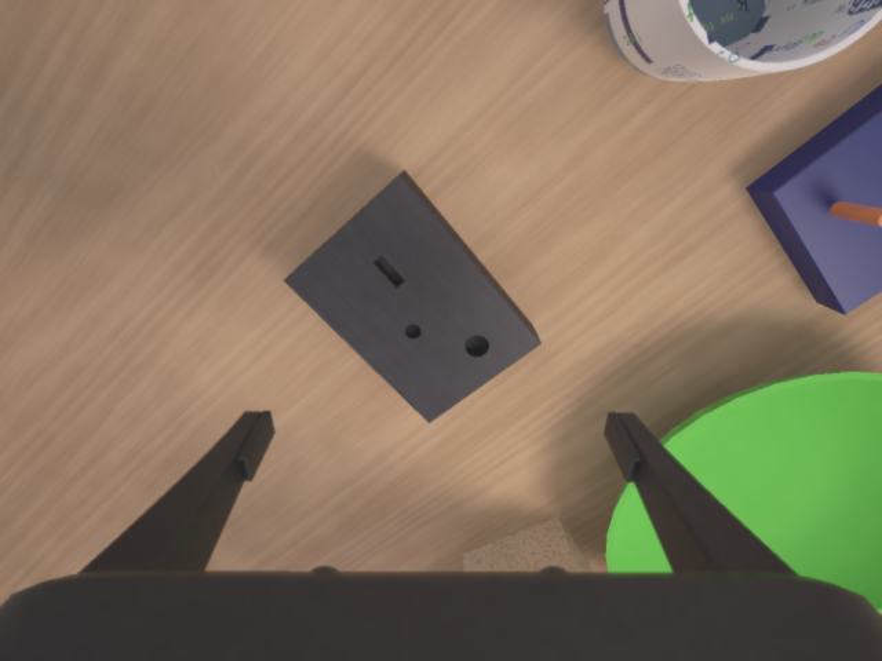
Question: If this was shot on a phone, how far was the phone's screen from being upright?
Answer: approximately 66°

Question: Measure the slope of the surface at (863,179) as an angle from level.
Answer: approximately 0°

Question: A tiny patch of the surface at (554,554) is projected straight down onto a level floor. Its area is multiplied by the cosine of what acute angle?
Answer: approximately 90°

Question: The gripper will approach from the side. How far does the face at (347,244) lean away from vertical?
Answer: approximately 90°

